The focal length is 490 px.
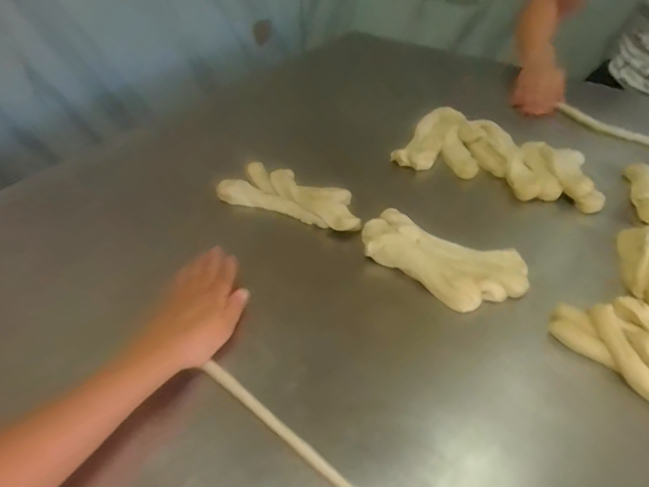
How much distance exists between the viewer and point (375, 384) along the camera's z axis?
0.482m

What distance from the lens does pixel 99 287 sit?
31.82 inches

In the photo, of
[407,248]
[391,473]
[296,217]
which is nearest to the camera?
[391,473]

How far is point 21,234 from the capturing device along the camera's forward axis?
2.222ft

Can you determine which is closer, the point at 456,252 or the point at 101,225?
the point at 456,252

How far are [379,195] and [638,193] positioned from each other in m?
0.374

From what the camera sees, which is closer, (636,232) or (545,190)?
(636,232)

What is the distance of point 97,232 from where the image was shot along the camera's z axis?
0.746 meters

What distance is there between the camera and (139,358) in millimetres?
456

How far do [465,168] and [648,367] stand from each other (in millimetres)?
391

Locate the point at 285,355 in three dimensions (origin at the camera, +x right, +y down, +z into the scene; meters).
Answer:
(-0.040, 0.114, 0.502)

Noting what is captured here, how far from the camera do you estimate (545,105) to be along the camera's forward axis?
36.04 inches

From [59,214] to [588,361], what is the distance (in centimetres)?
68.9

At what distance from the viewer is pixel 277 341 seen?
514mm

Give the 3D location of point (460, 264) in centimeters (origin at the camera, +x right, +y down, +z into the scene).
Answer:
(16.1, 2.5, 58.2)

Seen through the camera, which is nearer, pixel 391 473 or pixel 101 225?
pixel 391 473

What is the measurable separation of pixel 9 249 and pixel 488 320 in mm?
640

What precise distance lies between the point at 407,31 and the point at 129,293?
1.244 m

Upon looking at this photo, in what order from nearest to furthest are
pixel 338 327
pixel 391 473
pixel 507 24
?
pixel 391 473 < pixel 338 327 < pixel 507 24

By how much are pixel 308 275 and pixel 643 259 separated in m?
0.393

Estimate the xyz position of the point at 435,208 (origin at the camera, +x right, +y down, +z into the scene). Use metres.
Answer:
(0.175, -0.056, 0.771)

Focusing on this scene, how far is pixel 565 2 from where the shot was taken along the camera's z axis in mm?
1048

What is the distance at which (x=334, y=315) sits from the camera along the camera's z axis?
54.3cm
